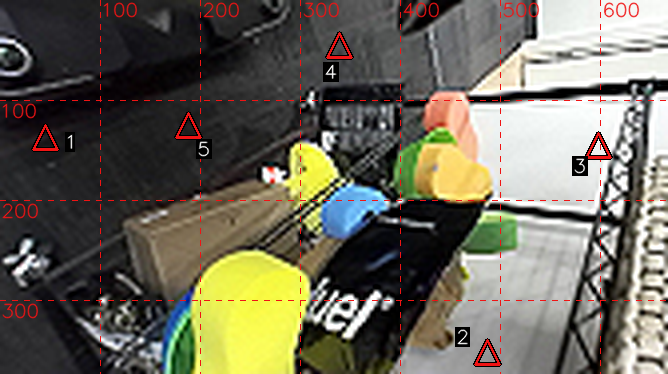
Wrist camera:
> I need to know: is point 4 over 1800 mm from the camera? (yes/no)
No
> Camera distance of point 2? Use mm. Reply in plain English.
498 mm, roughly.
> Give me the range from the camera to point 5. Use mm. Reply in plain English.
It's about 1002 mm away.
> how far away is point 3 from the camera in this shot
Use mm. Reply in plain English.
Around 768 mm.
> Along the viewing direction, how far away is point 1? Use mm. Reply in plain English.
I'd estimate 773 mm.
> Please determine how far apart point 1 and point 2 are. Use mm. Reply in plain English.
Straight line: 982 mm.
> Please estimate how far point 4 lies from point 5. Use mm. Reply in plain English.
Straight line: 713 mm.
